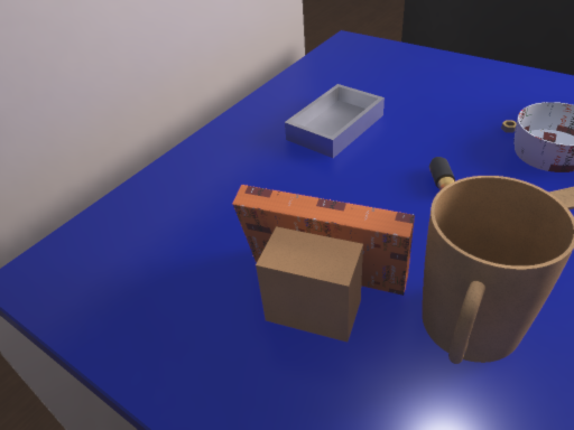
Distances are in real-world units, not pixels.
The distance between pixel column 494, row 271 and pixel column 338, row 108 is 42 cm.
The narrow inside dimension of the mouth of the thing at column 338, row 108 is 6 cm.
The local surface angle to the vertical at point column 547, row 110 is 2°.
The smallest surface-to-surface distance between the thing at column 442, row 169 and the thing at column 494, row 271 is 12 cm.
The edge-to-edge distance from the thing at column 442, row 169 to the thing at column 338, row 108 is 11 cm.
